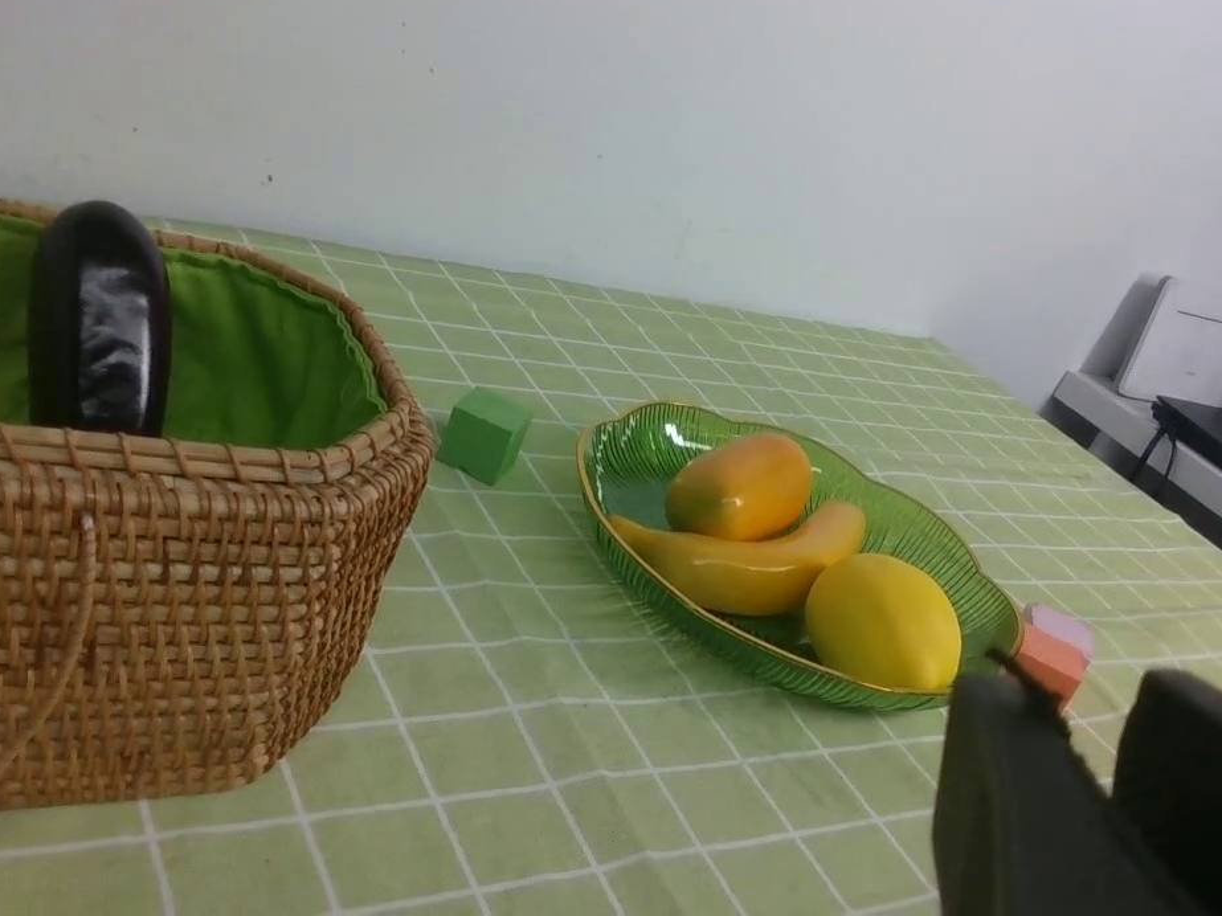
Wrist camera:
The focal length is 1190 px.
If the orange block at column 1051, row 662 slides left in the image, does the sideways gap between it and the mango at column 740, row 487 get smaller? Yes
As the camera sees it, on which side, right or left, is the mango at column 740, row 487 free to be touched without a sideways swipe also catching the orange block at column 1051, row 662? Left
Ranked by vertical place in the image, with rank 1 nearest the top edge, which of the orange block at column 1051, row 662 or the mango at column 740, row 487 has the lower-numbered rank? The mango
